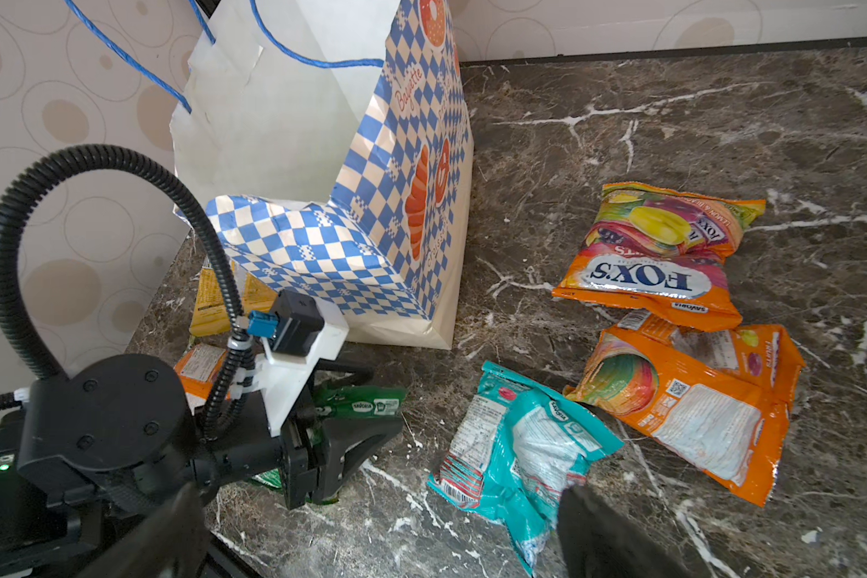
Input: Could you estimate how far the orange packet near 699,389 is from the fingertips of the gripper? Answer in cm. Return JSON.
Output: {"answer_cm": 30.7}
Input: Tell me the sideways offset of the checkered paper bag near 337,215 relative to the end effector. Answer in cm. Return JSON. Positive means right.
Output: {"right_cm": -2.7}
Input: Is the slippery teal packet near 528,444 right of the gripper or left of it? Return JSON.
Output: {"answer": "right"}
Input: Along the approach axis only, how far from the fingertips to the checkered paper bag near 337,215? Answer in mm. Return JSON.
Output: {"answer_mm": 144}
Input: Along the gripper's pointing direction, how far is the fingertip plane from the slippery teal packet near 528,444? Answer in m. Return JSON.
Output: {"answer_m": 0.179}
